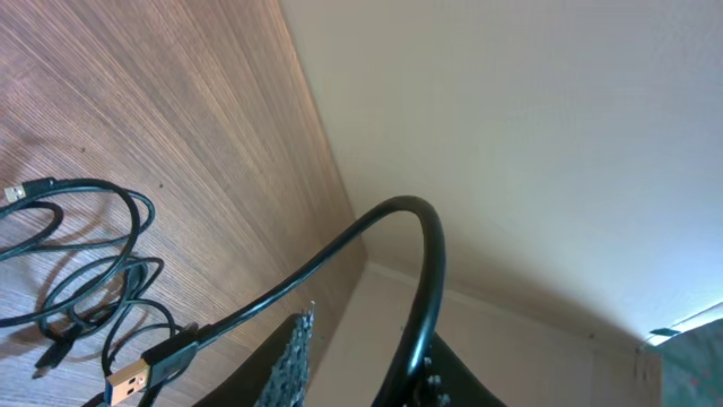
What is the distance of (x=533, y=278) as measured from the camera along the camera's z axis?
805 mm

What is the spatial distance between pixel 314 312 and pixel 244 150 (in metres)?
0.489

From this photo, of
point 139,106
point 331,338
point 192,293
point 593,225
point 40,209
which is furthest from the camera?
point 331,338

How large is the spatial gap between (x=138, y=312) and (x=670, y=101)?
0.631m

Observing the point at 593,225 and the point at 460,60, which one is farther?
the point at 593,225

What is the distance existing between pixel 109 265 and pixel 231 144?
19.9 centimetres

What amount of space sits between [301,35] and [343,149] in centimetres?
24.0

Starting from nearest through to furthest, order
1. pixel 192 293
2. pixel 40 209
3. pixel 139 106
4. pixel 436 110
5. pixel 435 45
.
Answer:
pixel 40 209
pixel 139 106
pixel 435 45
pixel 192 293
pixel 436 110

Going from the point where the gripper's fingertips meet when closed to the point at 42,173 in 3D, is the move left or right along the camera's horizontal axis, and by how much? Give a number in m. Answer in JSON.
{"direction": "left", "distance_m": 0.261}

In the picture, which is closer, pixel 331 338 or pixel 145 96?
pixel 145 96

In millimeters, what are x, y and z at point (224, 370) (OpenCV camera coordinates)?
(-228, 272, 599)

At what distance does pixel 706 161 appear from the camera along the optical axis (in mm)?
422

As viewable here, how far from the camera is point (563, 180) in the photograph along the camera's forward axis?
1.774ft

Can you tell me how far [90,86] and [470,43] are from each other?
390mm

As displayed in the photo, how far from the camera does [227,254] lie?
532 mm

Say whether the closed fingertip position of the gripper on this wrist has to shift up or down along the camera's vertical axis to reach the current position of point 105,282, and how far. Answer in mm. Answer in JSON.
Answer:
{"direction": "down", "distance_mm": 44}

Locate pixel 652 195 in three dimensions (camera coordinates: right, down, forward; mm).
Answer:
(394, -13, 492)

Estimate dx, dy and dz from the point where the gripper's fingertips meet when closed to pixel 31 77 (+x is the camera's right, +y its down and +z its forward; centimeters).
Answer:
(-24.9, -12.9, 17.8)

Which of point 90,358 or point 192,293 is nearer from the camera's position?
point 90,358

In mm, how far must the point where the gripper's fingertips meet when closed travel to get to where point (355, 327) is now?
995

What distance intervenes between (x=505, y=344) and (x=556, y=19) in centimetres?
82.8

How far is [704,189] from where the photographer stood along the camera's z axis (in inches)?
17.84

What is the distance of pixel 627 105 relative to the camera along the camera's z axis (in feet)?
1.343

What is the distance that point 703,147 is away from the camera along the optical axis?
0.411 metres

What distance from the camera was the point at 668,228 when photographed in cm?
52.8

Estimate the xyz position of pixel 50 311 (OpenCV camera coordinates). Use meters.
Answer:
(-0.280, 0.096, 0.325)

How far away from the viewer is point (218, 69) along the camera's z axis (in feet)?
1.409
